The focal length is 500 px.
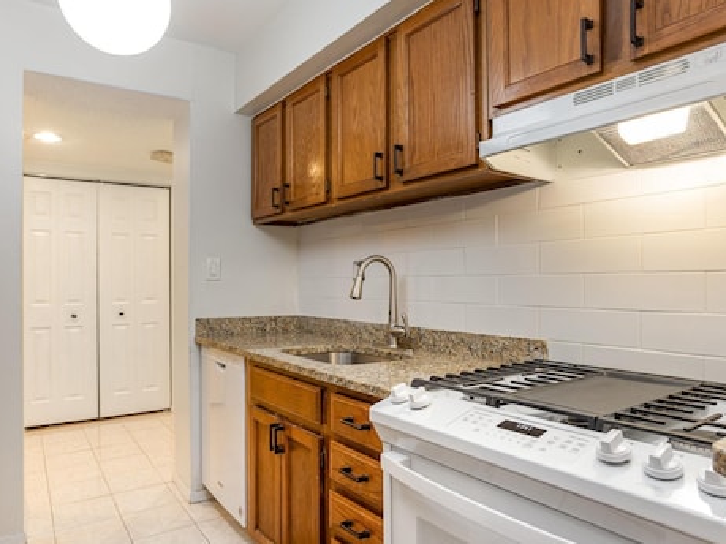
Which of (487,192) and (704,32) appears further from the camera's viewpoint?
(487,192)

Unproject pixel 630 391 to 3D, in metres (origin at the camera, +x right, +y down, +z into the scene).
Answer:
(0.64, 0.29, 1.22)

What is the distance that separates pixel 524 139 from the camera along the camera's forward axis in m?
1.23

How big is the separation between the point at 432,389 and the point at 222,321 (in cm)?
172

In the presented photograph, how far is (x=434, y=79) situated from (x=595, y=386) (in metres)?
1.08

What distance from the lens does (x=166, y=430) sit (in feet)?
12.7

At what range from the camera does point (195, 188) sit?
2678 millimetres

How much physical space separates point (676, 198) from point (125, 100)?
99.3 inches

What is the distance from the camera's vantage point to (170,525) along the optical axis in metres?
2.32

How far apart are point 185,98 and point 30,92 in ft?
2.48

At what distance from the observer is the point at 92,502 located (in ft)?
8.43

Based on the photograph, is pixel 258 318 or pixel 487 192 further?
pixel 258 318

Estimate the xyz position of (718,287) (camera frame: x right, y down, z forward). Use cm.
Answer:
(89, 4, 129)

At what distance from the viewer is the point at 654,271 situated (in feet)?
4.60

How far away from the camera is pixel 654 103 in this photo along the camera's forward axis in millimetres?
995

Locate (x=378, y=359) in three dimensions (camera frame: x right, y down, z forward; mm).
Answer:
(66, 388, 2185)

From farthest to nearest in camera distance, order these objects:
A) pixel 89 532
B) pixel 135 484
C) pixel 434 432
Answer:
pixel 135 484
pixel 89 532
pixel 434 432

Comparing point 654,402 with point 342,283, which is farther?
point 342,283

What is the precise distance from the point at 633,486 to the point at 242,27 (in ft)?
8.52

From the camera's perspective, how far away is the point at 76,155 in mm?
3832

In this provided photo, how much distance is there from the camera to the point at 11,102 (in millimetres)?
2180

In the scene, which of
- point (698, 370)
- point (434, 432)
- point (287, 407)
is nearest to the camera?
point (434, 432)

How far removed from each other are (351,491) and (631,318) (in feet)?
3.11
